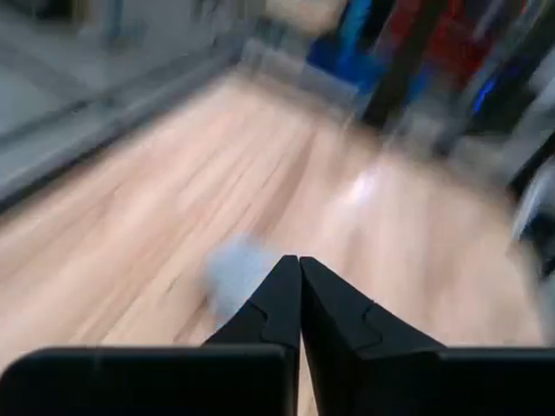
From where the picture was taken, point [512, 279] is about 76.0 centimeters away.
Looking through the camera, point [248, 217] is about 59.6 centimeters away.
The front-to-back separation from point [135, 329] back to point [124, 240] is 8.4 centimeters.
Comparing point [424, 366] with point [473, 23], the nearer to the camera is point [424, 366].
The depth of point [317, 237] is 62.3 centimeters.
